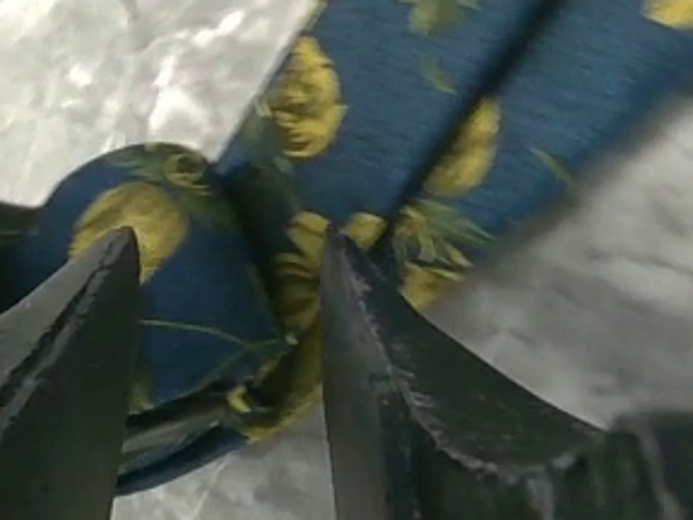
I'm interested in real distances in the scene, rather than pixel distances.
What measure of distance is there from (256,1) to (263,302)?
0.065m

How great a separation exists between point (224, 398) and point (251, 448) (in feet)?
0.112

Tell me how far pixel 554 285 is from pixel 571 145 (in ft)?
0.084

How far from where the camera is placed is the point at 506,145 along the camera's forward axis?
0.146 metres

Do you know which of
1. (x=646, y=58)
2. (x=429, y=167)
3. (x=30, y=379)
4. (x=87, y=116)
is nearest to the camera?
(x=30, y=379)

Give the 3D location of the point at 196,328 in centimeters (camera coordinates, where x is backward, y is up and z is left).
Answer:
(-16.8, -1.2, 2.7)

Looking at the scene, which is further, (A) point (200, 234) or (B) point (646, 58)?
(A) point (200, 234)

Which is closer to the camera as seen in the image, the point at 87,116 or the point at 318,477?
the point at 318,477

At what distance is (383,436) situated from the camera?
7.8 centimetres

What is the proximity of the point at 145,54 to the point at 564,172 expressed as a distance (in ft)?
0.411

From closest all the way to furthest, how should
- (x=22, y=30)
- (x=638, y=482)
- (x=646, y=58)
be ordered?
(x=638, y=482), (x=646, y=58), (x=22, y=30)

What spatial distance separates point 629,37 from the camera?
129 millimetres

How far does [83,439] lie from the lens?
0.364ft

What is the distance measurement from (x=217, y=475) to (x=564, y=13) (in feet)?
0.477

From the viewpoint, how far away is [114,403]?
132 mm

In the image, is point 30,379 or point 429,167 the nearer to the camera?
point 30,379

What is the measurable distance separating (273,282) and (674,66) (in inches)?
3.34

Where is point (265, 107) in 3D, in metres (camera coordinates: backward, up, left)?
(-0.177, 0.029, 0.015)

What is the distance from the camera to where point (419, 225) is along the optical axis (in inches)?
6.33

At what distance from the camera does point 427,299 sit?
0.558ft

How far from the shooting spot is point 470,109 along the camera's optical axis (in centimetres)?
14.8

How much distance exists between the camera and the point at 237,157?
0.187 m

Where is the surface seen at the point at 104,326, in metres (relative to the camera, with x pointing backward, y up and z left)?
(-0.123, -0.009, 0.032)
